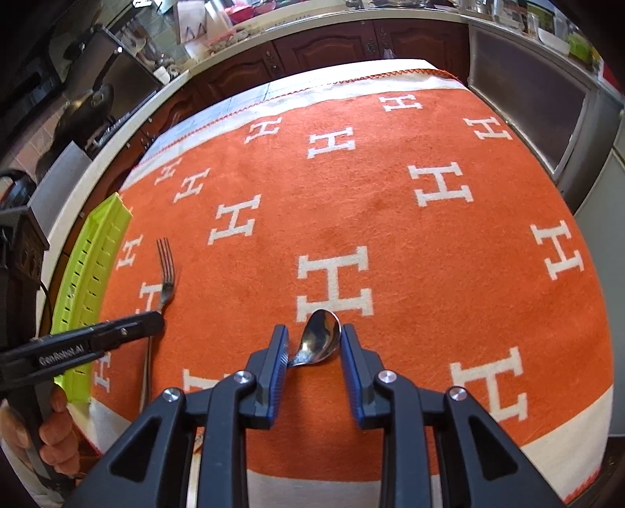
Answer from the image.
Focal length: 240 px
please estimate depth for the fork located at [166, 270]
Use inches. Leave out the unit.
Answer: 7.7
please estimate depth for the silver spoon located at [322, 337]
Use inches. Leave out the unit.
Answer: 5.1
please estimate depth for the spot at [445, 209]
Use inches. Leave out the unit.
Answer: 5.8
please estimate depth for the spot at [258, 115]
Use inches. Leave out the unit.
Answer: 11.5
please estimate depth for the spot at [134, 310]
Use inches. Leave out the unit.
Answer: 7.5
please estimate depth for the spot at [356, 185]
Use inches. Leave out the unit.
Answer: 7.0
